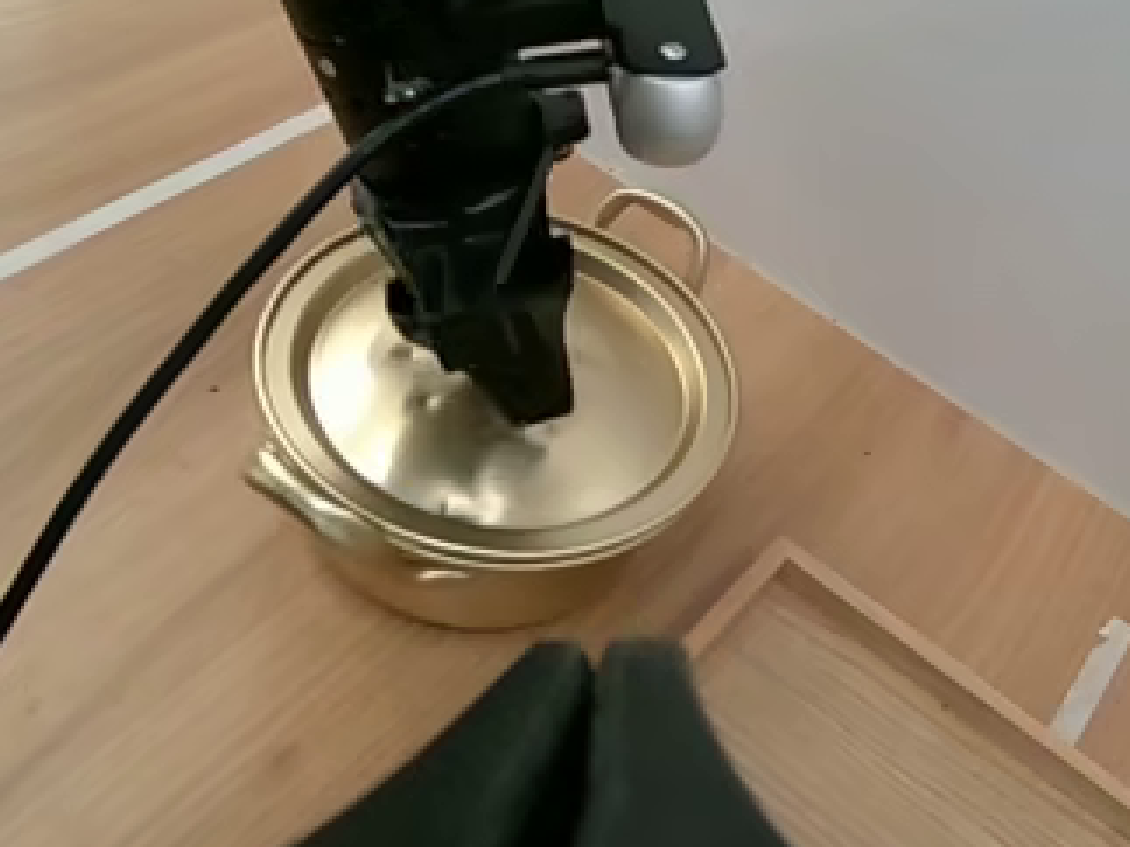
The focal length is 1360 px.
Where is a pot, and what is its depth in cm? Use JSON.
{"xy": [474, 519], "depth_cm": 43.9}
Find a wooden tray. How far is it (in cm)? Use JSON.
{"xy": [939, 810], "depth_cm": 47.7}
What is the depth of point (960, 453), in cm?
62.2
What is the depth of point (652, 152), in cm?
36.0
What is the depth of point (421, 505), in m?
0.44
